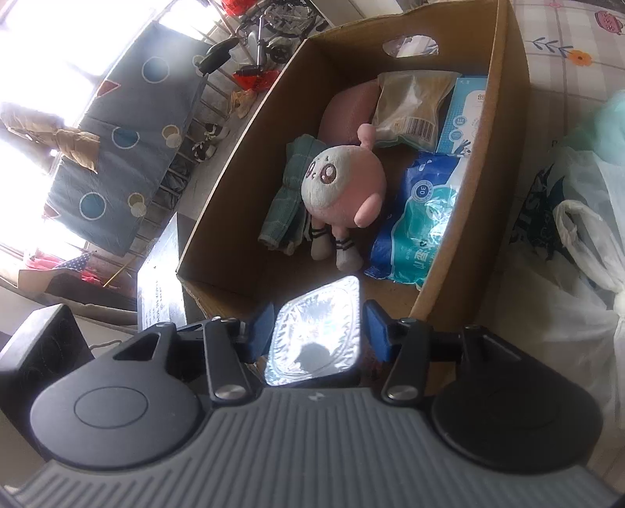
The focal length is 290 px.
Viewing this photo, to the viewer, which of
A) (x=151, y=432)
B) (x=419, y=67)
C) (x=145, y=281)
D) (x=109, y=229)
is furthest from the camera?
(x=109, y=229)

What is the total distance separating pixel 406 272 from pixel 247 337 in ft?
0.613

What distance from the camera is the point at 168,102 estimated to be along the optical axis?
1940 mm

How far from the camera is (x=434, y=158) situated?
26.7 cm

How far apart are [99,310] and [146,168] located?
130.7cm

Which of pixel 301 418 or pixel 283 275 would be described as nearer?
pixel 301 418

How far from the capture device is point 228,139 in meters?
2.093

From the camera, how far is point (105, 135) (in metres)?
1.695

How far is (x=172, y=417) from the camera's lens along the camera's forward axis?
0.045 meters

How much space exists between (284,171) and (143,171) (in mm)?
2142

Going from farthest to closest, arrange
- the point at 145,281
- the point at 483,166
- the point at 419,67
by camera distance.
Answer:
1. the point at 145,281
2. the point at 419,67
3. the point at 483,166

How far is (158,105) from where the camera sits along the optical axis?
1892mm

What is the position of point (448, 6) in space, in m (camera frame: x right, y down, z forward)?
(0.146, -0.260, 0.222)

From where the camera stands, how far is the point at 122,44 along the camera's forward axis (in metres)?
1.564

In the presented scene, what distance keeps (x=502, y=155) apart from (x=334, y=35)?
1.061 ft

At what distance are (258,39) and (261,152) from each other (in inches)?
67.39

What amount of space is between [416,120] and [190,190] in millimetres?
2253

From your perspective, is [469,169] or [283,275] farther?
[283,275]

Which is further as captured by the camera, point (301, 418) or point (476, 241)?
point (476, 241)

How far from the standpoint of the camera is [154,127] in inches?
76.45

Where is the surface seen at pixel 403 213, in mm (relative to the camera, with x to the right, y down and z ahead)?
(81, -23, 267)

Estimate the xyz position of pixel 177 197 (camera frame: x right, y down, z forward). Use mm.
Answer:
(-1207, -351, 2303)

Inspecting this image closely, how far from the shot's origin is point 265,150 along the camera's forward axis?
0.385m
